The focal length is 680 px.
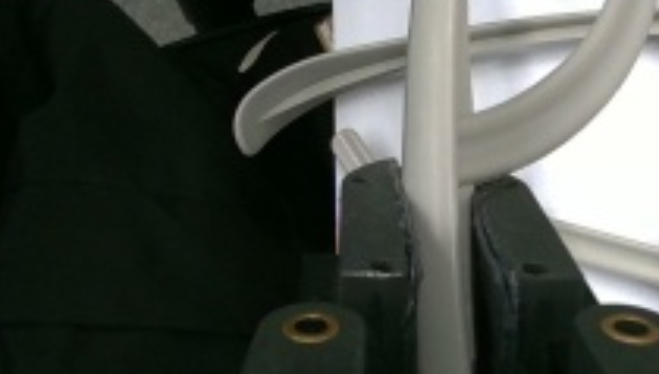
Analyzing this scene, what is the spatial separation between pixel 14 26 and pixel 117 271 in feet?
0.522

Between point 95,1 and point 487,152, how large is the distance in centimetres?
29.6

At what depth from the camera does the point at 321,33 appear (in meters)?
0.407

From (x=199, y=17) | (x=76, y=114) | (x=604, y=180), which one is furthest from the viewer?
(x=199, y=17)

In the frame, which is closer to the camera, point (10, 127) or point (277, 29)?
point (10, 127)

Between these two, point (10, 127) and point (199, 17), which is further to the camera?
point (199, 17)

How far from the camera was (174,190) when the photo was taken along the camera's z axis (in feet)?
0.940

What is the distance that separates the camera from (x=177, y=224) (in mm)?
278

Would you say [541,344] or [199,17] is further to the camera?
[199,17]

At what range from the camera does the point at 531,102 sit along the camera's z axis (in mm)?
105

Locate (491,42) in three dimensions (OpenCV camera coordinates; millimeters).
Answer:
(58, -52, 242)

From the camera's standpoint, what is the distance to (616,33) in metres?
0.108

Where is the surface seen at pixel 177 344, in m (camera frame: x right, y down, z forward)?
(-0.055, 0.057, 0.254)

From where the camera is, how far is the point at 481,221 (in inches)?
3.64

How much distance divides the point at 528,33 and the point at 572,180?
0.193ft

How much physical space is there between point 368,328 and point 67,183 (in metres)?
0.231

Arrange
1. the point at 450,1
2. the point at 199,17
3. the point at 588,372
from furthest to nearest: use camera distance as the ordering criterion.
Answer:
the point at 199,17
the point at 450,1
the point at 588,372

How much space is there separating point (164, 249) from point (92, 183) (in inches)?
1.62

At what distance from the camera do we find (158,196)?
11.12 inches

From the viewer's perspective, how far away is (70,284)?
0.259 m

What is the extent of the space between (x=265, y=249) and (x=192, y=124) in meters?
0.068

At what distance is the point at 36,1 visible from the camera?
35.3 cm

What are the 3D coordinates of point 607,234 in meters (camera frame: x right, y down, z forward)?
(0.084, 0.014, 0.201)
